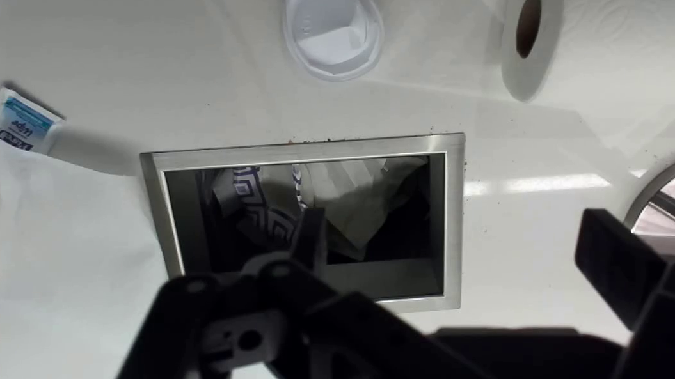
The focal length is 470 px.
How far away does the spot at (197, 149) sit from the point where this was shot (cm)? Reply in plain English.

42.2 cm or so.

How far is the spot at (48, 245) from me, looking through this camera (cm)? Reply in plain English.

Its depth is about 44.4 cm.

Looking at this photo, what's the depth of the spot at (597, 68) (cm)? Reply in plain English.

I'd estimate 29.1 cm.

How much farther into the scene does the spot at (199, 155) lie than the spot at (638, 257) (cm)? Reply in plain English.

Something like 30.2 cm.

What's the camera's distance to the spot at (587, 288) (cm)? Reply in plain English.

About 47.7 cm from the camera.

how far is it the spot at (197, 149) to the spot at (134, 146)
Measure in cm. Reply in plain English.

I'd say 5.4 cm.

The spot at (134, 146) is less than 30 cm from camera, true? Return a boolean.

False

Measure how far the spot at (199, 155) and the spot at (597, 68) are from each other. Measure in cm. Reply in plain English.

32.2 cm or so.

